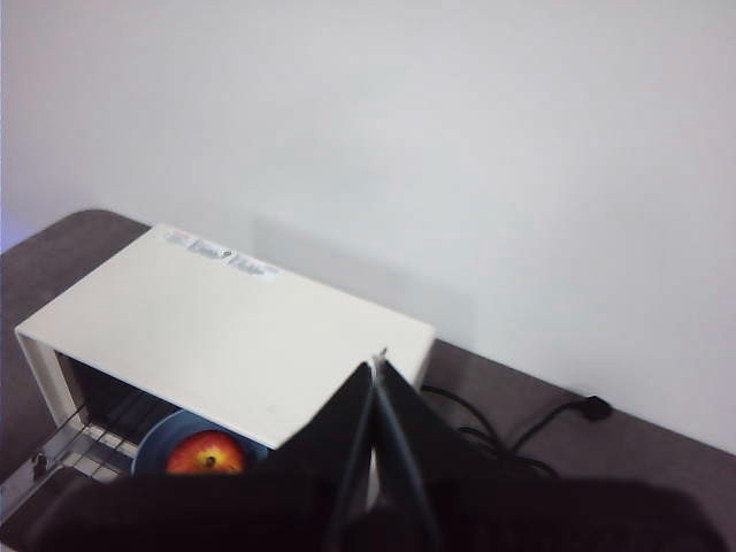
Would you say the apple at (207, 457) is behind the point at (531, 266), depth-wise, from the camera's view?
no
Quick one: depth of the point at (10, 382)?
~66 centimeters
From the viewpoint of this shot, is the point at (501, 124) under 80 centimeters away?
yes
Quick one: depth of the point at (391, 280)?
~78 centimeters
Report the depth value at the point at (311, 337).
~52 centimeters
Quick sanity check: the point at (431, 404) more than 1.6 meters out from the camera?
no
